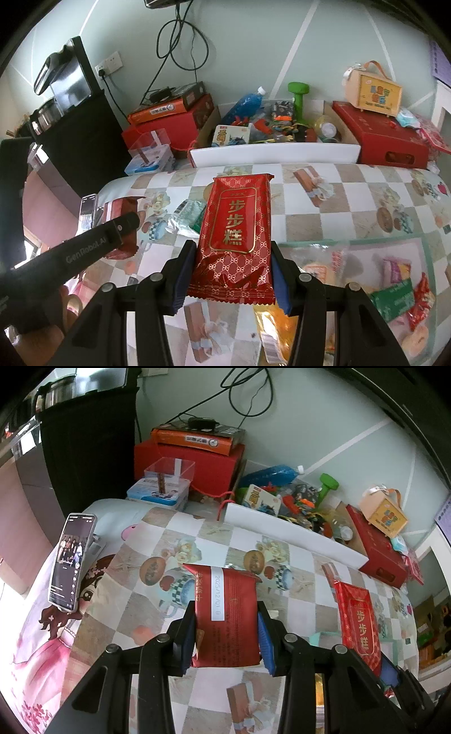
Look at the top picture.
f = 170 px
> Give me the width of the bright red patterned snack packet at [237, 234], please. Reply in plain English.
A grasp on the bright red patterned snack packet at [237, 234] requires a jaw opening of about 48mm.
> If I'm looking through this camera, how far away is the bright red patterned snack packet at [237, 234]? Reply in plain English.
The bright red patterned snack packet at [237, 234] lies at roughly 115mm from the camera.
